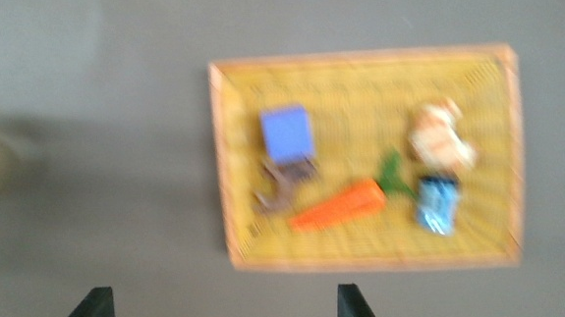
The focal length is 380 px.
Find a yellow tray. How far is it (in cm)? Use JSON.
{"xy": [361, 97], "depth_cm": 54.1}
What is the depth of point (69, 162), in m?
0.579
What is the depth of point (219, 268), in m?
0.577
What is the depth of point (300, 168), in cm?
53.5
